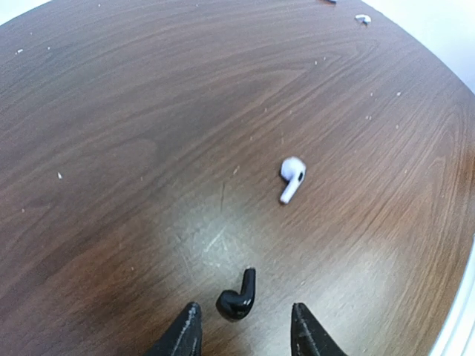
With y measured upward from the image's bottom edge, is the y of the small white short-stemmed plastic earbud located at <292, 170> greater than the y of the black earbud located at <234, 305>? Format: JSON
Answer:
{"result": "yes"}
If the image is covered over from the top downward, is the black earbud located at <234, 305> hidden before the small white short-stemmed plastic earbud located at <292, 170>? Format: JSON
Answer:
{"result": "no"}
